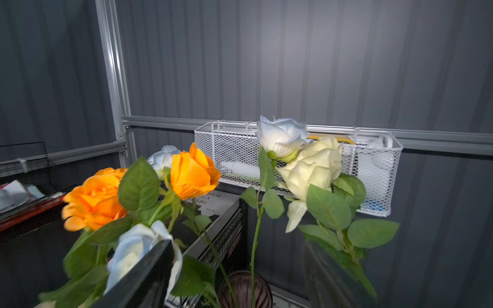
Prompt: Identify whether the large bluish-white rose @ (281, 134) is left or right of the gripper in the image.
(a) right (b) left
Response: (a) right

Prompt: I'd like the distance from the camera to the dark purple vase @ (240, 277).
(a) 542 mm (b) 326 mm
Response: (b) 326 mm

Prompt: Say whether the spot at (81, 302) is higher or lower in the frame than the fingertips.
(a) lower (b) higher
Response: (a) lower

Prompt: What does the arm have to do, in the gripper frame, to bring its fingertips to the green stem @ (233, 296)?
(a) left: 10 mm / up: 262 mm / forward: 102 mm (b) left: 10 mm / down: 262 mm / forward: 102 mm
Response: (b) left: 10 mm / down: 262 mm / forward: 102 mm

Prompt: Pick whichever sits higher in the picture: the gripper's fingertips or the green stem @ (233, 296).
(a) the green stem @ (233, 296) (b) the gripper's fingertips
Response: (b) the gripper's fingertips

